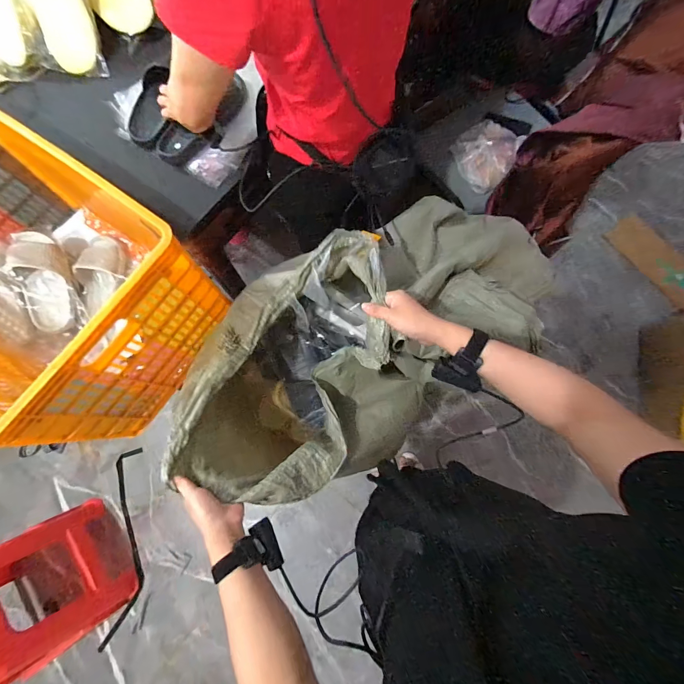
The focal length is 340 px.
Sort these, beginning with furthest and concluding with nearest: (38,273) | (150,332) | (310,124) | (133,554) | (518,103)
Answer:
(133,554)
(518,103)
(38,273)
(150,332)
(310,124)

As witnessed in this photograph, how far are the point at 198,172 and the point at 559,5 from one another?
3.351 feet

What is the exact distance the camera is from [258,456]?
2.696 ft

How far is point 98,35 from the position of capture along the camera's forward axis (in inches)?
29.89

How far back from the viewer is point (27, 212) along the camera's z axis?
0.893 meters

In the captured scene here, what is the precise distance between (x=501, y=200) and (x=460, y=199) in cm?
17.0

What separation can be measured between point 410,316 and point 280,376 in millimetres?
404

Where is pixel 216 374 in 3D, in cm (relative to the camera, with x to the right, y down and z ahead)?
(-21.7, 5.6, 57.7)

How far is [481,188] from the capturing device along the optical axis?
0.989 meters

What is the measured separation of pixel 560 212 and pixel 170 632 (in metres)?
1.758

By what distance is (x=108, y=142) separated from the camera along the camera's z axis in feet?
2.411

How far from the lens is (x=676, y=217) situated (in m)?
1.410

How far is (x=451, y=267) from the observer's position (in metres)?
0.599

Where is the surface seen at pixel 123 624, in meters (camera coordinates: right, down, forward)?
(-0.725, 0.939, 1.115)

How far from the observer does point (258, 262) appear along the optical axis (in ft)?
5.017

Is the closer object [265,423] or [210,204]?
[210,204]

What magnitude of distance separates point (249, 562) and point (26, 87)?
1120mm

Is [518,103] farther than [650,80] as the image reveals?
Yes

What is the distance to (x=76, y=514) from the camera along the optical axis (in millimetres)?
1086

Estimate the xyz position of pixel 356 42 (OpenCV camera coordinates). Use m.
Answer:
(0.020, -0.424, 0.475)

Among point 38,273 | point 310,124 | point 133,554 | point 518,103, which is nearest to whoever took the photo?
point 310,124

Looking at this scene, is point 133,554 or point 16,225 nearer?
point 16,225

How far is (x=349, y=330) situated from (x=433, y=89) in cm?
85.5
